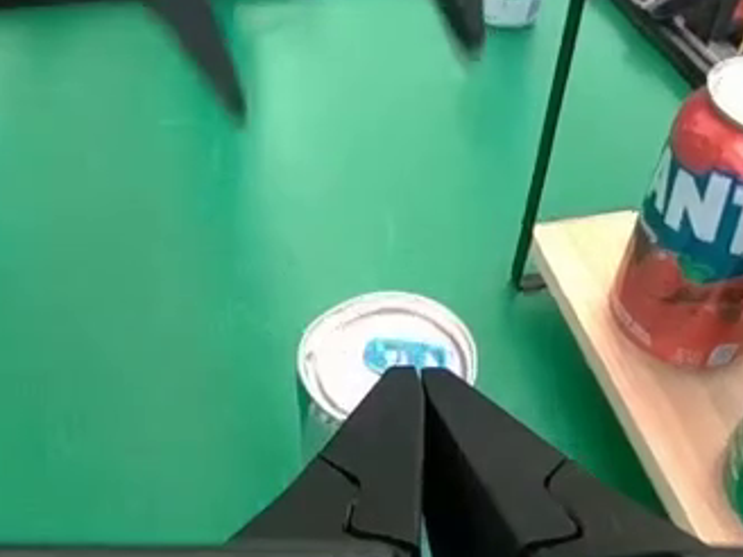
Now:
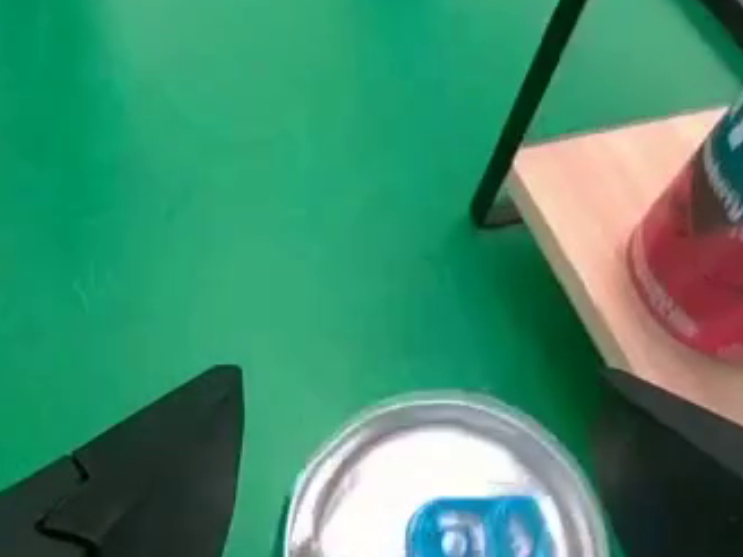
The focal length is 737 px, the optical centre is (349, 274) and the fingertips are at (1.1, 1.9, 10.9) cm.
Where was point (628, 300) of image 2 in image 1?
[611, 327]
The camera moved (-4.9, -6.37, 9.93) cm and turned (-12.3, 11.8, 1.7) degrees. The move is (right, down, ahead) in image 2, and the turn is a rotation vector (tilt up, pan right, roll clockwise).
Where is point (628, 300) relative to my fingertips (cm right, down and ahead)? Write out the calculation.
Match in image 1: (611, 327)
Lens distortion: small
Without the rotation = (611, 327) rotated by (12.3, -11.8, -1.7) degrees = (450, 163)
Shift in x = 450 - 628 = -178 px
Pixels from centre = 450 - 349 = 101 px
Depth = (focal length * move right - pixels from centre * move ahead) / shift = (737 * (-4.9) - 101 * 9.93) / (-178) = (-3611.3 - 1002.93) / (-178) = -4614.23 / (-178) = 25.9 cm
Right of the camera = (x - centre x) * depth / focal length = (628 - 349) * 25.9 / 737 = 9.8 cm
Down from the camera = (y - centre y) * depth / focal length = (300 - 274) * 25.9 / 737 = 0.9 cm
From the fingertips = (right, down, depth) - fingertips = (9.8, 0.9, 25.9) - (1.1, 1.9, 10.9) = (8.7, -1.0, 15.0) cm
Is that point where the fingertips would close? no
